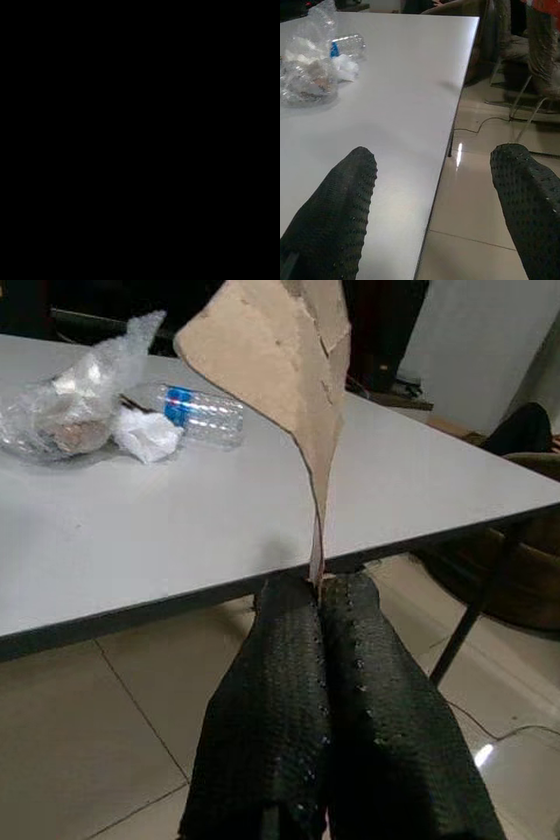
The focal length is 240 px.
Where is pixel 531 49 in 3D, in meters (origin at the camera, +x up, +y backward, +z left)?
(0.431, -1.136, -0.528)

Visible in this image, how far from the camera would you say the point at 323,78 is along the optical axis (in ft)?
1.05

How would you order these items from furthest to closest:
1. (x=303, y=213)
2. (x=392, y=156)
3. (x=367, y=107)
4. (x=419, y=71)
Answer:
(x=419, y=71) → (x=367, y=107) → (x=392, y=156) → (x=303, y=213)

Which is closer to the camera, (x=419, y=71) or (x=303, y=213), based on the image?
(x=303, y=213)

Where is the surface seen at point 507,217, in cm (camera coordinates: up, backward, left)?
(-2.8, -8.5, -3.1)

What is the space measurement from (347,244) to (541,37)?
1205 mm

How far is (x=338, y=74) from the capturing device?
0.37 meters

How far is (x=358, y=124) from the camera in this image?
0.28 meters

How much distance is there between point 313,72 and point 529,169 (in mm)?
310

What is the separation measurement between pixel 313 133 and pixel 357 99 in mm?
84

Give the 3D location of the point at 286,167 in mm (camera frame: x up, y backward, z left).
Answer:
(-26, -220, 126)

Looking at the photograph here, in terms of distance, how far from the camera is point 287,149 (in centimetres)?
24.2

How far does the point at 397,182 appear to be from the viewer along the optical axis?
0.21m

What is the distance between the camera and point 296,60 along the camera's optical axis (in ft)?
1.02

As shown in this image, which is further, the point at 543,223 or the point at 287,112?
the point at 287,112

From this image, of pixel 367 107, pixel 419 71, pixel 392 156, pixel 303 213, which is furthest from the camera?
pixel 419 71

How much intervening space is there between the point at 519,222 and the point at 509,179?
1.6 cm

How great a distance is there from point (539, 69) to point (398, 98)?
1.02 m

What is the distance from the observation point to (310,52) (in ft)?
1.05

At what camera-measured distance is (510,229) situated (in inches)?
3.26

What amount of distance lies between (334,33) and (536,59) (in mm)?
1044

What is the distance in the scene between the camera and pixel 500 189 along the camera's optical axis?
0.09 metres

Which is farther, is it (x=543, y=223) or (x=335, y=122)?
(x=335, y=122)
